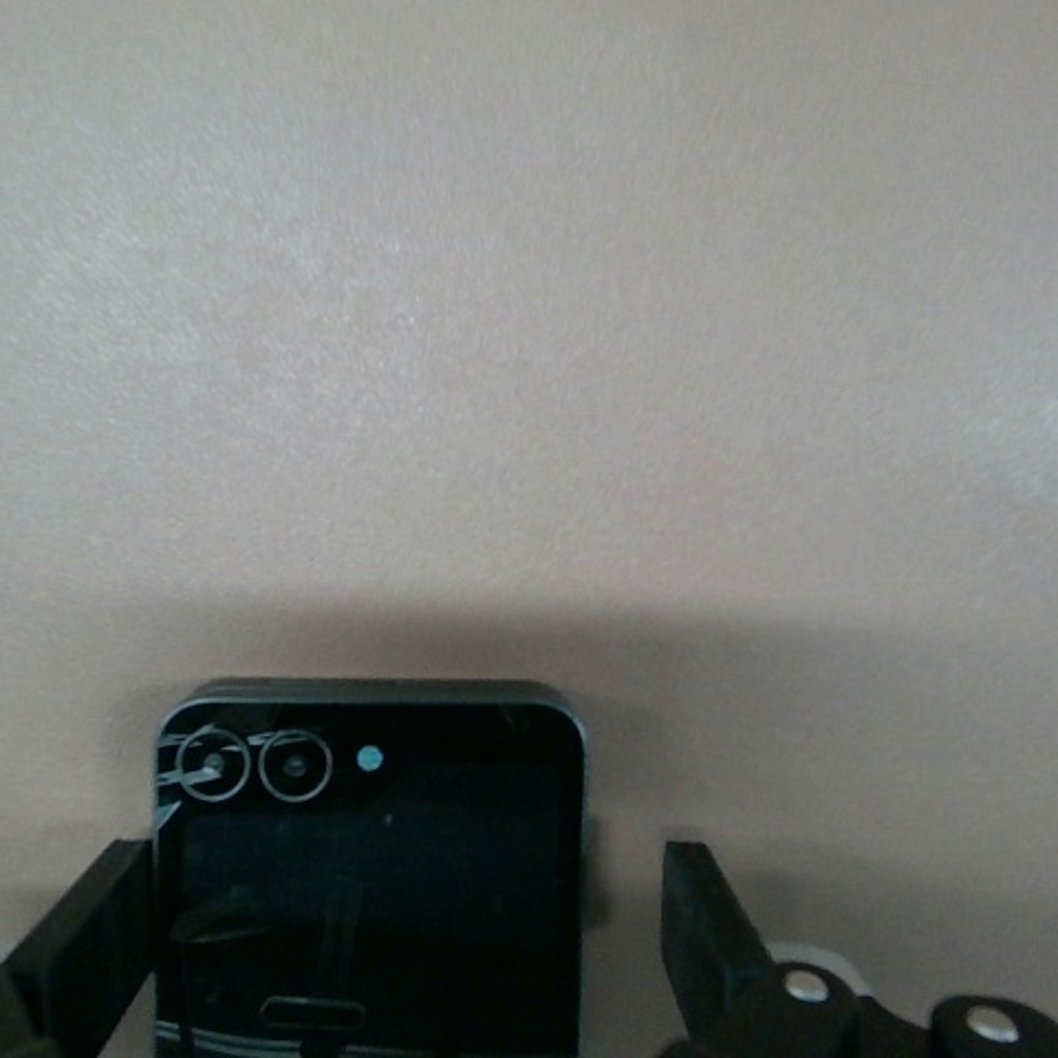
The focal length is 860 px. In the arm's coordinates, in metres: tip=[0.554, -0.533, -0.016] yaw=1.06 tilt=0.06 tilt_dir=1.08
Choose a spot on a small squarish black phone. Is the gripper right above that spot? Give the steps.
Small squarish black phone: pixel (373, 871)
Going straight down, the gripper lands at: (411, 861)
Gap right in the picture: about -0.005 m
Gap up in the picture: about 0.012 m
Picture right, in the arm's axes = (cos(yaw), sin(yaw)) = (cos(1.06), sin(1.06)) = (0.489, 0.872)
Picture up, in the arm's axes = (-sin(yaw), cos(yaw)) = (-0.872, 0.489)
Move = gap right * picture right + gap up * picture up = -0.005 * (0.489, 0.872) + 0.012 * (-0.872, 0.489) = (-0.013, 0.002) m
Target = tip + move = (0.554, -0.533) + (-0.013, 0.002) = (0.541, -0.531) m
Length of the move = sqrt((-0.013)^2 + 0.002^2) = 0.013 m
Lined up (within 0.02 m)? 0.013 < 0.02, so yes
